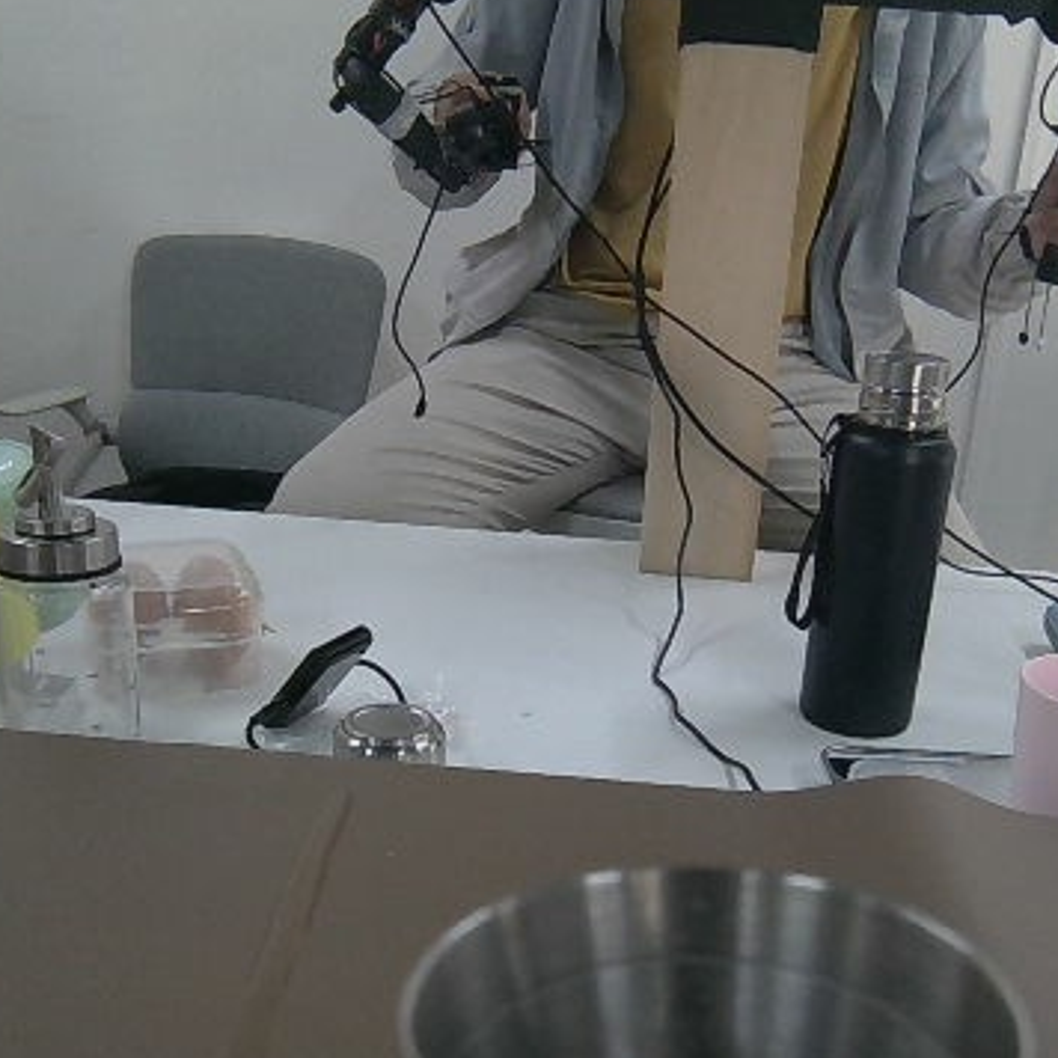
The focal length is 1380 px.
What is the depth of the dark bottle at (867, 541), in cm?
80.3
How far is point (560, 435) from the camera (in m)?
1.416
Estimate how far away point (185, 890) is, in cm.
45.1
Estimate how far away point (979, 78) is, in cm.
148.1
